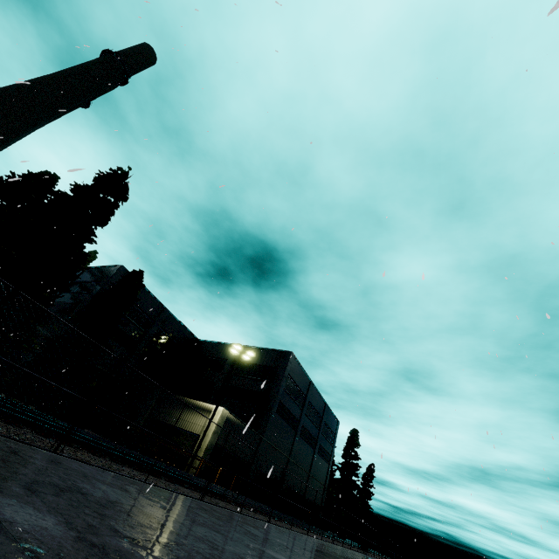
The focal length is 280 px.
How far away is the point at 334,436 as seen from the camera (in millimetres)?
48438

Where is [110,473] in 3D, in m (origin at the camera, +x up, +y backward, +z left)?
(-3.98, -5.73, 3.47)

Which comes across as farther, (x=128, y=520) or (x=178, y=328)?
(x=178, y=328)

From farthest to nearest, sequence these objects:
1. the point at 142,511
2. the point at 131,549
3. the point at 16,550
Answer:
the point at 142,511
the point at 131,549
the point at 16,550

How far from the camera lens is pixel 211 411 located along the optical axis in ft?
78.3

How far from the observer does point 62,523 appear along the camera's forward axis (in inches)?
87.0

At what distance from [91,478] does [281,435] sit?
105ft

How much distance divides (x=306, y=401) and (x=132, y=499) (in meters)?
36.9

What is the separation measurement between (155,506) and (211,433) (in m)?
20.3

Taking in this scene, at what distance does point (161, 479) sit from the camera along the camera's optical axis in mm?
8625

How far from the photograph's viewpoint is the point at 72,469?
4480mm

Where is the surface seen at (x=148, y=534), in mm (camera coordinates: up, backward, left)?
(-2644, -2893, 1351)

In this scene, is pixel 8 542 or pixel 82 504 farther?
pixel 82 504

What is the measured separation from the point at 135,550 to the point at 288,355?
33023 millimetres

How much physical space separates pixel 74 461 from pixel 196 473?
19446mm

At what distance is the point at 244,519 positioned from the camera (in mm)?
8570

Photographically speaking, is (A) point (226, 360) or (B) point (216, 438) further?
(A) point (226, 360)

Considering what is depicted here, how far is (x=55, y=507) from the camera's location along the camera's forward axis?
2500 mm

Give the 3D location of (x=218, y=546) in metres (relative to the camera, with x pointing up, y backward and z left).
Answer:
(-3.56, -3.73, 0.81)

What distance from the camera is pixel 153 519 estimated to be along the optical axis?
11.9 feet

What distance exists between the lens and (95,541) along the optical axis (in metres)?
2.16

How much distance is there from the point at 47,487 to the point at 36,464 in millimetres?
1172

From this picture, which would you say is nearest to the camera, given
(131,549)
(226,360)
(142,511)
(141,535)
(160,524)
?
(131,549)
